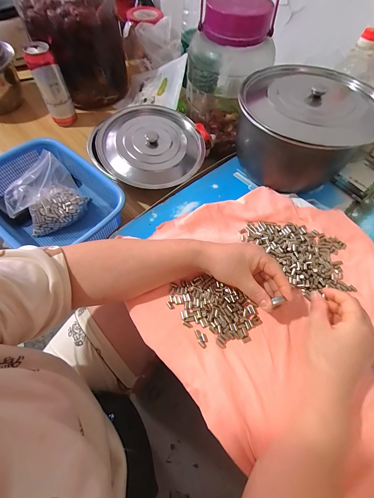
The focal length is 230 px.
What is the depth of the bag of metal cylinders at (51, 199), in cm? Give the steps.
Endpoints: (62, 163), (10, 218)
Real size: about 13.9 cm
Apparent size = sqrt((62 - 10)^2 + (218 - 163)^2) = 76 px
Distance = focal length * real size / apparent size = 230 * 13.9 / 76 = 42.1 cm
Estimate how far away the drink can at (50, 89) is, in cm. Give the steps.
Endpoints: (31, 42), (70, 126)
Real size: about 22.8 cm
Apparent size = sqrt((70 - 31)^2 + (126 - 42)^2) = 93 px
Distance = focal length * real size / apparent size = 230 * 22.8 / 93 = 56.4 cm
